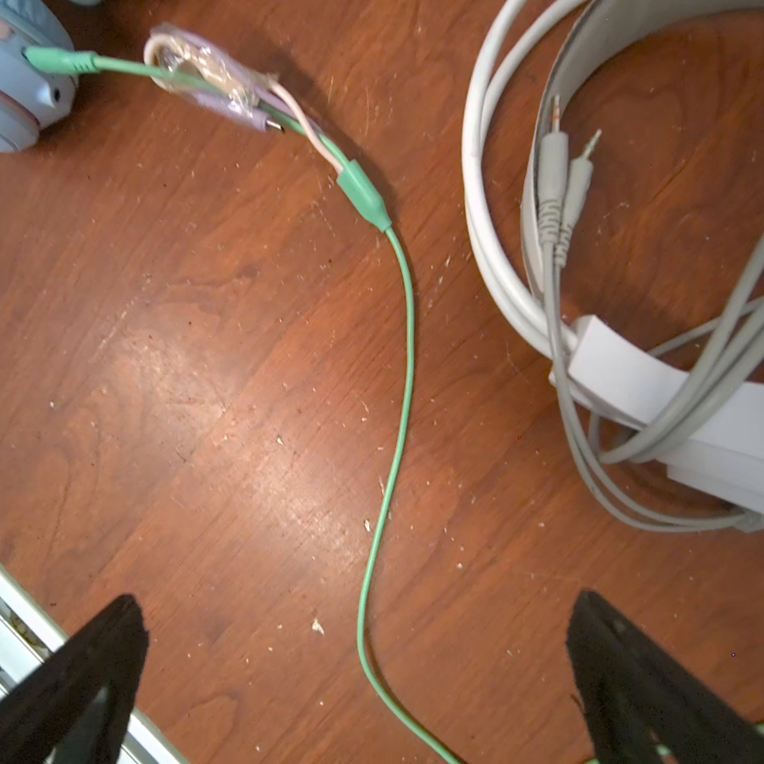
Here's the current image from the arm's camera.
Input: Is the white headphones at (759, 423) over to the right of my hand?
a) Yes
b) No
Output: a) Yes
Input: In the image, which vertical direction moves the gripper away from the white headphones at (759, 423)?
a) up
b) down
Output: b) down
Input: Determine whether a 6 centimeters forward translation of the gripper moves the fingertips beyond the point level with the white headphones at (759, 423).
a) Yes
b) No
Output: a) Yes
